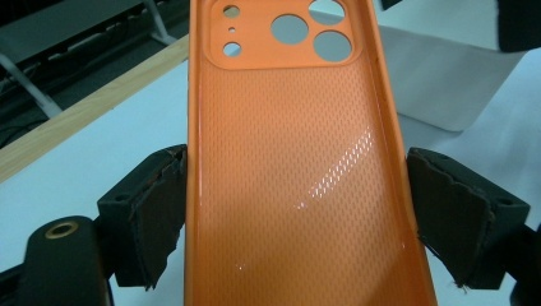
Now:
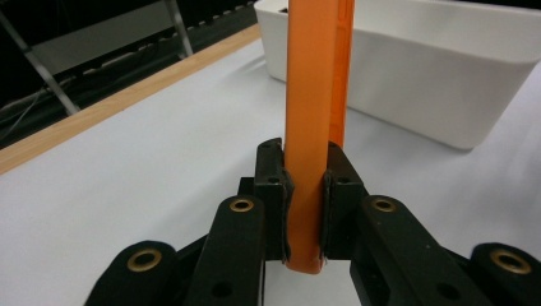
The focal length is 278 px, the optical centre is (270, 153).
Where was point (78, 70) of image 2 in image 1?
[42, 56]
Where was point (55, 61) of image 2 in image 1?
[16, 48]
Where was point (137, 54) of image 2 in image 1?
[105, 34]
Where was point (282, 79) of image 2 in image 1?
hidden
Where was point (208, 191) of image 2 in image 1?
hidden
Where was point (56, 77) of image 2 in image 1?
[19, 65]
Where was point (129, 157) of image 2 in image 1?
[130, 159]
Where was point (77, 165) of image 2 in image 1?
[76, 171]
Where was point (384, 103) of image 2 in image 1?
hidden
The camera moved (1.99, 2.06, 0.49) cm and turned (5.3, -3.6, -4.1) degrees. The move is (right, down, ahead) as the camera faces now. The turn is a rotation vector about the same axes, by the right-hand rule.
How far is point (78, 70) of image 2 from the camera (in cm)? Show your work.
Same point in image 1: (42, 56)
Lens distortion: small
Without the rotation = (42, 56) rotated by (-5.3, 3.6, 4.1) degrees = (82, 74)
Parallax in x = 82 - 78 = 4 px, too small to triangulate
Estimated depth ≈ 177.9 cm
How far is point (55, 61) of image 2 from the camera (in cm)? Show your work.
Same point in image 1: (16, 48)
Lens distortion: small
Without the rotation = (16, 48) rotated by (-5.3, 3.6, 4.1) degrees = (60, 65)
Parallax in x = 60 - 55 = 5 px, too small to triangulate
Estimated depth ≈ 134.4 cm
